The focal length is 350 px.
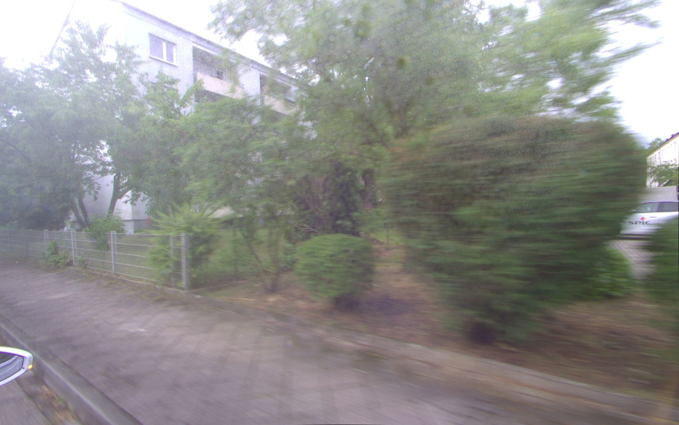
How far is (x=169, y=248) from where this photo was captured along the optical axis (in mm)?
5818

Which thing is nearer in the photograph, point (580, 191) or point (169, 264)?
point (580, 191)

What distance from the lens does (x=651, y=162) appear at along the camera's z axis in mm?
2293

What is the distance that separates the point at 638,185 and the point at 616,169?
0.19m

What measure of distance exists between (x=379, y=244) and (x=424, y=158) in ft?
30.5

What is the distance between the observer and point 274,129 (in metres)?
4.33

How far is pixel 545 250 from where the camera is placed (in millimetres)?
2337

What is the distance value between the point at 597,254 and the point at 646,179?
55 centimetres

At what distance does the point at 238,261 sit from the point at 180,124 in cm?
198

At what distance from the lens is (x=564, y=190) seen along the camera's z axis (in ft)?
7.43

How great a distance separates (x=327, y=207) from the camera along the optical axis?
8.34 meters

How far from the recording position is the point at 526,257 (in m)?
2.42

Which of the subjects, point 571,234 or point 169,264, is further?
point 169,264

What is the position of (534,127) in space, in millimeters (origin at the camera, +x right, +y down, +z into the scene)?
(1336, -602, 2388)

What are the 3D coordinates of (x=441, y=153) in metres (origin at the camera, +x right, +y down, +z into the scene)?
(0.77, -0.48, 2.64)

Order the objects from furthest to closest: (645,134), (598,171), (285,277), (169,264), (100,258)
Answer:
(100,258) → (285,277) → (169,264) → (645,134) → (598,171)

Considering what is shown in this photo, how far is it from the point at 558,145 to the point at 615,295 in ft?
12.2

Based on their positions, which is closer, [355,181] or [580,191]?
[580,191]

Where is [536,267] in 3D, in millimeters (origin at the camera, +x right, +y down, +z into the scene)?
(1474, 347, 2600)

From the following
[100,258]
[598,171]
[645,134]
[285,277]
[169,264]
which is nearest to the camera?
[598,171]

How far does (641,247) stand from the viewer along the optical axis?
2835 mm

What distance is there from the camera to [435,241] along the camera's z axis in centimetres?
289

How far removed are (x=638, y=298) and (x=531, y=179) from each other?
13.5 feet
